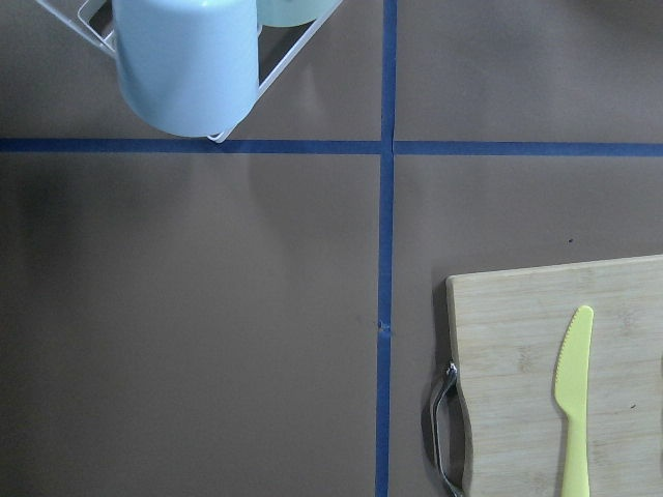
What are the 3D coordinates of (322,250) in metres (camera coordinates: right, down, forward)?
(-0.007, -0.001, 0.362)

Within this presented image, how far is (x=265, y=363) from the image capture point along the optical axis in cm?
36.7

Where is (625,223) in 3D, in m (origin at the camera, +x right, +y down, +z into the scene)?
(0.218, -0.021, 0.357)

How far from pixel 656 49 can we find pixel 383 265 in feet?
0.83

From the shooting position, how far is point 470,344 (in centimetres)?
35.3

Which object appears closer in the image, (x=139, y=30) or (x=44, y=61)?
(x=139, y=30)

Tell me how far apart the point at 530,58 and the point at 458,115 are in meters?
0.07

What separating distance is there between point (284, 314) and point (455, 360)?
0.13 m

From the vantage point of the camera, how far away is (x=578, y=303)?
1.149 ft

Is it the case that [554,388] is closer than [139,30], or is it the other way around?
[139,30]

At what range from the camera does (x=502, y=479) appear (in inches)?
14.09

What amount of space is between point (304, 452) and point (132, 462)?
133mm

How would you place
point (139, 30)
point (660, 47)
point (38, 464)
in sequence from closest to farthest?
point (139, 30) → point (660, 47) → point (38, 464)

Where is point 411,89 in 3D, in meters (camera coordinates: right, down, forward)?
(0.059, -0.119, 0.355)

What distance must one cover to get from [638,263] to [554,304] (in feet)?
0.22

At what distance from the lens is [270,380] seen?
367 mm

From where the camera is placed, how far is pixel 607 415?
35.4 centimetres

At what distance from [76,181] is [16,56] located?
0.10 meters

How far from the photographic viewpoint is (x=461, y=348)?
353 millimetres

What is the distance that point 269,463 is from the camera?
1.216 ft

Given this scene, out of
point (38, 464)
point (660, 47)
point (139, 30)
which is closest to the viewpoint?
point (139, 30)

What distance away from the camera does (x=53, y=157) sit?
0.36 metres
